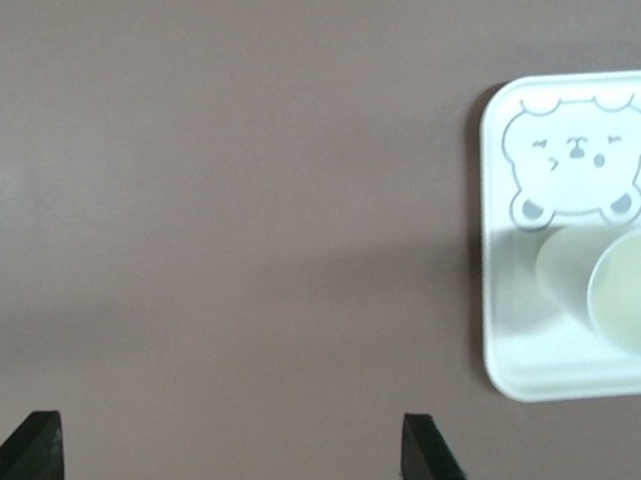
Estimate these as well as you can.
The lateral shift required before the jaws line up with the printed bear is 21.7cm to the right.
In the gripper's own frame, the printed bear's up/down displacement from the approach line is 9.2cm up.
